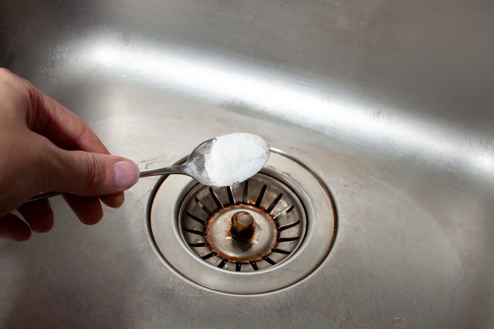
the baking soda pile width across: 28 mm
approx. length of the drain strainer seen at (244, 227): 108 mm
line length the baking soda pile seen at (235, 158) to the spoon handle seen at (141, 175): 57 mm
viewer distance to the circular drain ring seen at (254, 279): 335 mm
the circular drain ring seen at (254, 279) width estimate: 102 mm
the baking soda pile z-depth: 354 mm
